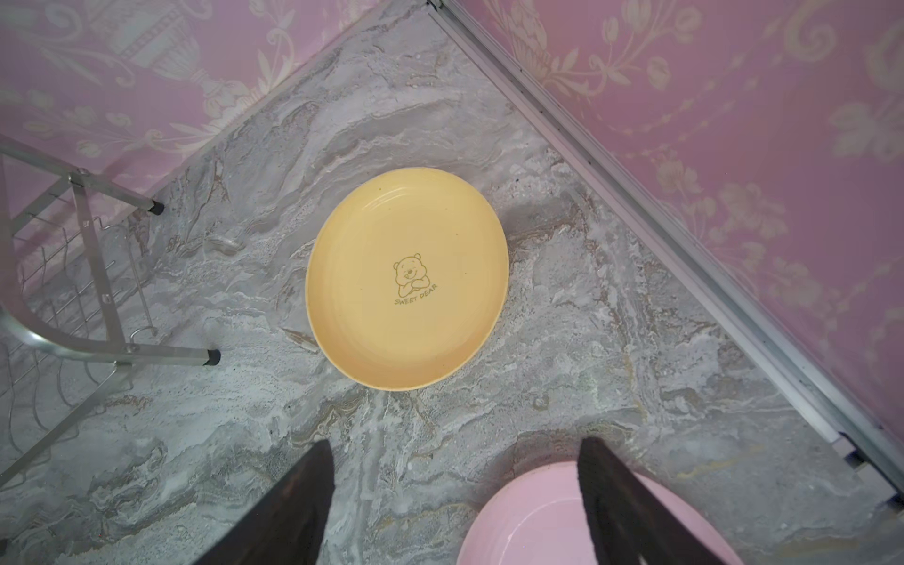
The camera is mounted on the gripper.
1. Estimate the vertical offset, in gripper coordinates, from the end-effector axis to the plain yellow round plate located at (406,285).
down by 6.3cm
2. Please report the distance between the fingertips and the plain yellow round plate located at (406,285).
23.0cm
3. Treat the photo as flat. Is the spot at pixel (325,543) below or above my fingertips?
below
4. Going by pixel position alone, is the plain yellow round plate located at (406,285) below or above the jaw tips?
above
